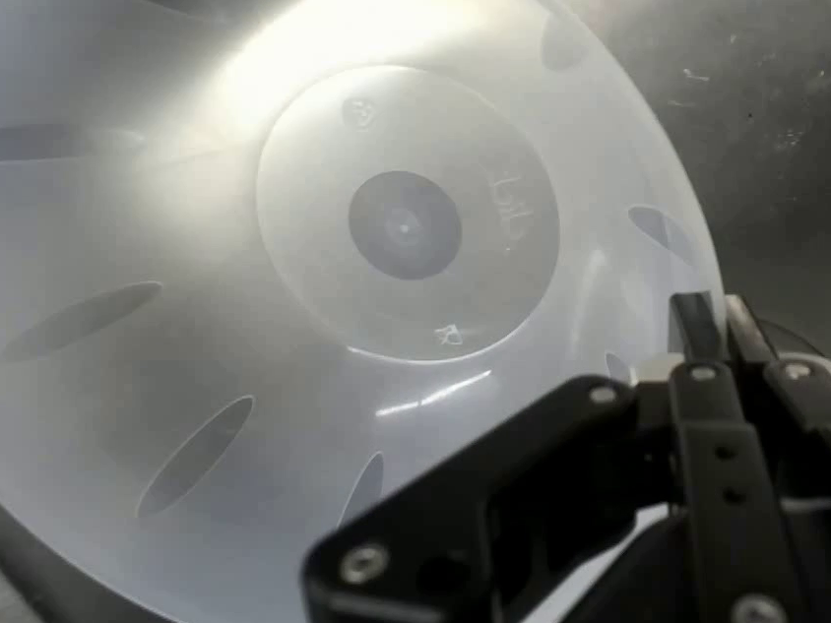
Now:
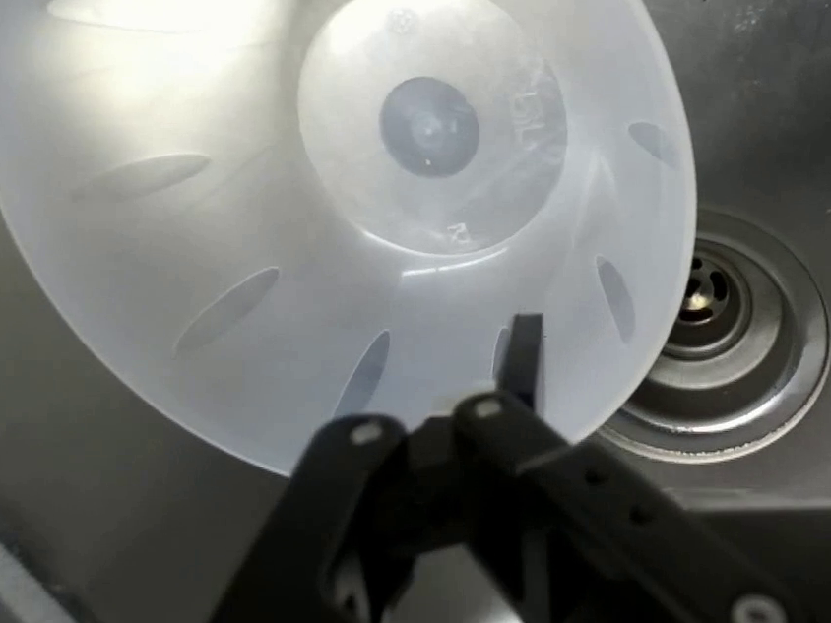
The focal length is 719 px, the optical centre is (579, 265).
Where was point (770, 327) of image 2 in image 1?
hidden
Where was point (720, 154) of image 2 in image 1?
[757, 261]
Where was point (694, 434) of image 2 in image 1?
hidden
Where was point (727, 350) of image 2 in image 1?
hidden
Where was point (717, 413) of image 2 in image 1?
hidden
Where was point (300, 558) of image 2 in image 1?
on the gripper
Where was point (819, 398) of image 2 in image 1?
out of view
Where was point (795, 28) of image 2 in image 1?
out of view
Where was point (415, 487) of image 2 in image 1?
on the gripper
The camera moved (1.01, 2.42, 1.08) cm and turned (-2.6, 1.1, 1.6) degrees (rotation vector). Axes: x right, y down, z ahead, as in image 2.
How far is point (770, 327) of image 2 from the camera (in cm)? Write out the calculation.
Match in image 1: hidden, so can't triangulate
Estimated depth ≈ 29.1 cm
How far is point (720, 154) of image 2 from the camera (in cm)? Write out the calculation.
Match in image 1: (757, 261)
Lens distortion: small
With the camera's turn undone = (757, 261) rotated by (2.6, -1.1, -1.6) degrees = (742, 224)
Disparity in y = 224 - 154 = 70 px
Pixels from centre = 224 - 265 = -41 px
Depth = (focal length · move down - pixels from centre · move ahead) / disparity = (719 · 2.42 - (-41) · 1.08) / 70 = (1739.98 - (-44.28)) / 70 = 1784.26 / 70 = 25.5 cm
